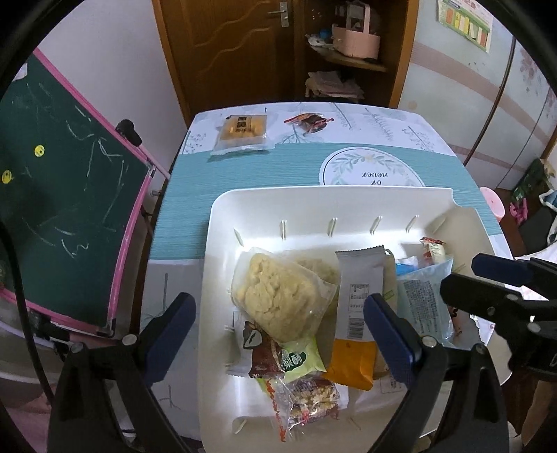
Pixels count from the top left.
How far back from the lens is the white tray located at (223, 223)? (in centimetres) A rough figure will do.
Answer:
Maybe 21 cm.
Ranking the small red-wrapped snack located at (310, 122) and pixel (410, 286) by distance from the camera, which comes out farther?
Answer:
That's the small red-wrapped snack located at (310, 122).
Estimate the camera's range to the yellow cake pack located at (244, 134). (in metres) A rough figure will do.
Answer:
The yellow cake pack located at (244, 134) sits about 0.34 m away.
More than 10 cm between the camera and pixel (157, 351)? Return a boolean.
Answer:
false
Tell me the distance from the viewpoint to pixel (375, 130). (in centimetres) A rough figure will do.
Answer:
It's 41 cm away.
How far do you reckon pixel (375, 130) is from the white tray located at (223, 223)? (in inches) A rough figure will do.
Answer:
Looks like 16 in.
